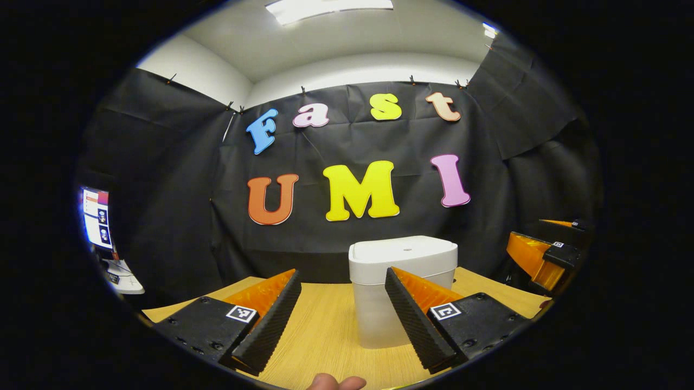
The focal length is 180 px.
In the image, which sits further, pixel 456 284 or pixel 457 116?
pixel 457 116

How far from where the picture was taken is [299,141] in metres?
0.864

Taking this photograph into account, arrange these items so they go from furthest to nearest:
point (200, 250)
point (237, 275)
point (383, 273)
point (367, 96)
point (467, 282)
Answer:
point (367, 96), point (237, 275), point (200, 250), point (467, 282), point (383, 273)

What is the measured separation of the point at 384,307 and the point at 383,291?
0.038 m

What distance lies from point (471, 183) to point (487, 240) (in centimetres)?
33.3

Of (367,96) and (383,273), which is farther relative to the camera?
(367,96)

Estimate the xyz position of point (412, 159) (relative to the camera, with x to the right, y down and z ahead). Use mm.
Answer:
(330, -216, 774)

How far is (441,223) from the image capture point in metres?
0.690

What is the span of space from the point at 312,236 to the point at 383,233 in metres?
0.318

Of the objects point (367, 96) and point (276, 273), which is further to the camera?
point (367, 96)

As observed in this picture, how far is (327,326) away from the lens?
13.33 inches

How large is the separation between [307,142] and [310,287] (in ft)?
2.600

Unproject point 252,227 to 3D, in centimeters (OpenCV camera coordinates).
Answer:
(-47.1, 16.9, 78.5)

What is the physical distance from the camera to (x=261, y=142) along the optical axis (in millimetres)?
874

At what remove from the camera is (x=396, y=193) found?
2.486ft

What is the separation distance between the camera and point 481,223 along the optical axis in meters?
0.646

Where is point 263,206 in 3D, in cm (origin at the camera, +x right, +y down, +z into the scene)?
(-41.1, 4.6, 80.6)

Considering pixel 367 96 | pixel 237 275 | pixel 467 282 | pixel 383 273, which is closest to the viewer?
pixel 383 273

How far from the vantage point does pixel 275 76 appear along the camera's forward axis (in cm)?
122.2

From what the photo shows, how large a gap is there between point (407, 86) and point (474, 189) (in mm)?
827

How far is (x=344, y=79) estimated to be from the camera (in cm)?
106.2

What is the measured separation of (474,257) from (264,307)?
2.984 ft

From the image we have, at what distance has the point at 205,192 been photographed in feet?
2.382
